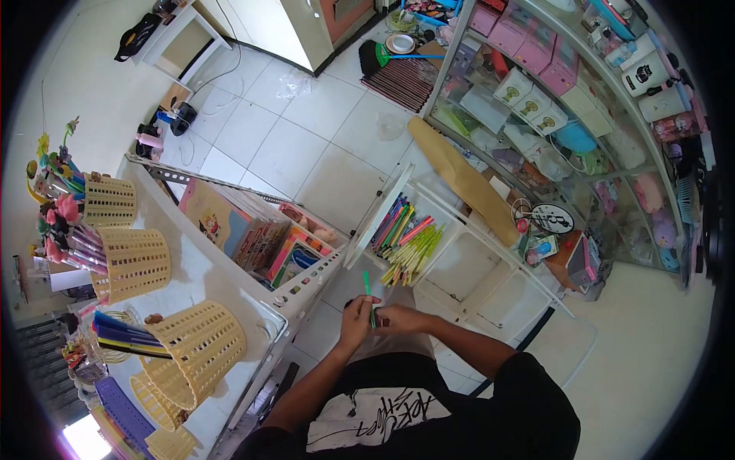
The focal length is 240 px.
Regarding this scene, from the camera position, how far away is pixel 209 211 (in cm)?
44.1

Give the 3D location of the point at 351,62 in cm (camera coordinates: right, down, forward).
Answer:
(-7.1, -102.5, 123.4)

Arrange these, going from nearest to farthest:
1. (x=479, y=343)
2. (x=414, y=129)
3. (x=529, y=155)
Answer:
(x=479, y=343), (x=529, y=155), (x=414, y=129)

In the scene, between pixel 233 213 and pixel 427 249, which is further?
pixel 427 249

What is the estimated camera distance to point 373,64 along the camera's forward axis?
124.0cm

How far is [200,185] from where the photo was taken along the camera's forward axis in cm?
44.2

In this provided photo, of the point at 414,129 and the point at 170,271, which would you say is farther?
the point at 414,129

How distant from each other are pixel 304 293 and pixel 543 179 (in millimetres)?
1283

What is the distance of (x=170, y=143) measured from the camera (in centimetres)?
132.1

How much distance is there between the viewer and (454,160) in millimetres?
1132

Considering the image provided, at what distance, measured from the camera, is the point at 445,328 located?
18.29 inches

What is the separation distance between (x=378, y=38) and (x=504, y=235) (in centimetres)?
147.6

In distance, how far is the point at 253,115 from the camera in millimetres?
1303

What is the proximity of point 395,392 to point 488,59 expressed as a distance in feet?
3.089

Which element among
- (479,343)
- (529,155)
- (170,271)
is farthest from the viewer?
(529,155)

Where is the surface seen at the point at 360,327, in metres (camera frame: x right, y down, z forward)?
(-0.003, 0.217, 0.470)

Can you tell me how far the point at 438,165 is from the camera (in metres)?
1.189

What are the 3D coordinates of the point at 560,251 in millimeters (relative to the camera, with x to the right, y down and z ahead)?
(1157, 154, 1004)

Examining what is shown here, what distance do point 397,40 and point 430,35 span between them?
0.277m

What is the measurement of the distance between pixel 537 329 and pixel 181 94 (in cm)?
319.7

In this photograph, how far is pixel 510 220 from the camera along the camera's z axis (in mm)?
1133

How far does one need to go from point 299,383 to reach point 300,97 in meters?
1.443

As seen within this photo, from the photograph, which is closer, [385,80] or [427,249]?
[427,249]
